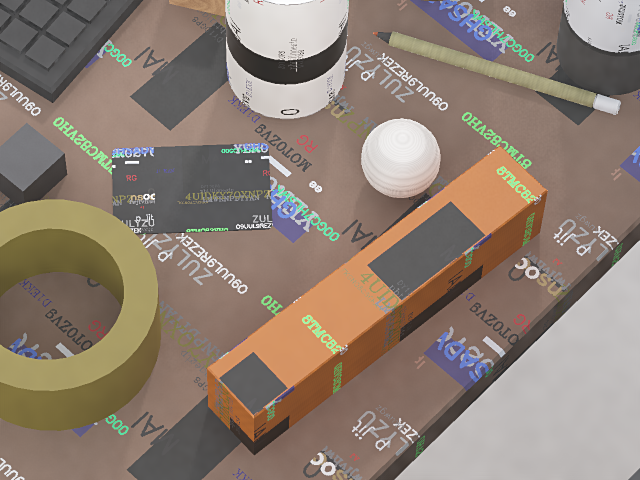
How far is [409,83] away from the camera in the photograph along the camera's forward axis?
151.3cm

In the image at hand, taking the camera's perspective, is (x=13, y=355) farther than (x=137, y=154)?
No

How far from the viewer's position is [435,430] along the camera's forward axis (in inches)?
56.21

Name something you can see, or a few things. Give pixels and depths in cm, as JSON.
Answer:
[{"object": "block", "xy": [30, 166], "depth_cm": 145.6}, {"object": "card", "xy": [192, 188], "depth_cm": 147.7}]

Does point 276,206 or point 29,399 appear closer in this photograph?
point 29,399

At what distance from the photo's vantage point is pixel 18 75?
1.500m

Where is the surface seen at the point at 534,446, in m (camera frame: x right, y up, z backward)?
(0.182, -0.175, -2.297)

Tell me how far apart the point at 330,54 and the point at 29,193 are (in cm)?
17.8

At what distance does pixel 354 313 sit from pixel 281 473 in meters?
0.091

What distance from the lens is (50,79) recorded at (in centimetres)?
149.4

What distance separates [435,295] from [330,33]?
0.150m

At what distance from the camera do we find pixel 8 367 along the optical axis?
1.371 metres

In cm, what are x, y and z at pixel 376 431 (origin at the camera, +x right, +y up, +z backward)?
(2.9, -10.0, -141.0)

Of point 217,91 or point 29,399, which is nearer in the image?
point 29,399

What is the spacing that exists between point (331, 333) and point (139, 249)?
0.110m

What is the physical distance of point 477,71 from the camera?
1.513 metres

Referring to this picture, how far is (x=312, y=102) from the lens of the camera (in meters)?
1.486

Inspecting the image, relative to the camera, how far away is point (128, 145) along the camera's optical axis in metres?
1.490
